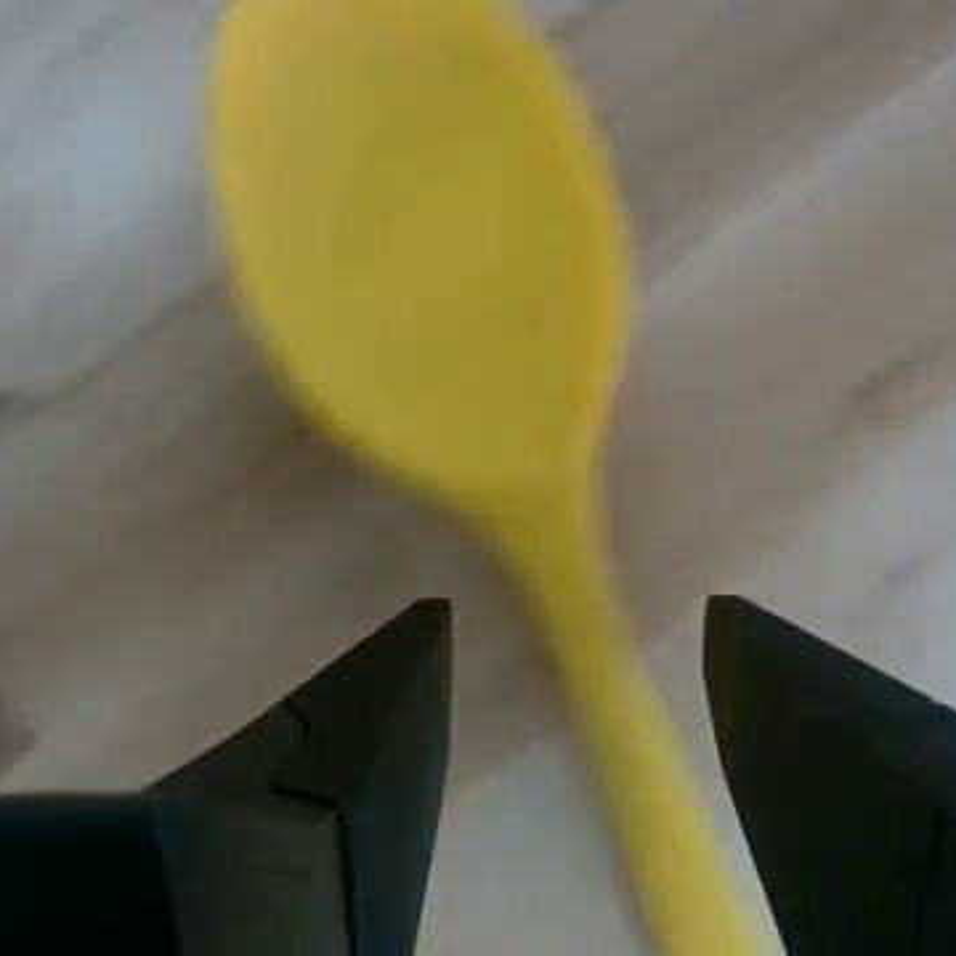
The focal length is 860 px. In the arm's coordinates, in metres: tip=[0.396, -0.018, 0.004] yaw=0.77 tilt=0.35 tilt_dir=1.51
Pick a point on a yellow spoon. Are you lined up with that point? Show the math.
Yellow spoon: at (423, 221)
Going straight down, the gripper lands at: (555, 612)
Offset right in the picture ≈ -0.020 m
Offset up in the picture ≈ 0.051 m
Picture right, in the arm's axes = (cos(yaw), sin(yaw)) = (cos(0.77), sin(0.77)) = (0.718, 0.696)
Picture up, in the arm's axes = (-sin(yaw), cos(yaw)) = (-0.696, 0.718)
Move = offset right * picture right + offset up * picture up = -0.020 * (0.718, 0.696) + 0.051 * (-0.696, 0.718) = (-0.050, 0.023) m
New position = tip + move = (0.396, -0.018) + (-0.050, 0.023) = (0.346, 0.005) m
Length of the move = sqrt((-0.050)^2 + 0.023^2) = 0.055 m
Lined up (within 0.02 m)? 0.055 >= 0.02, so no
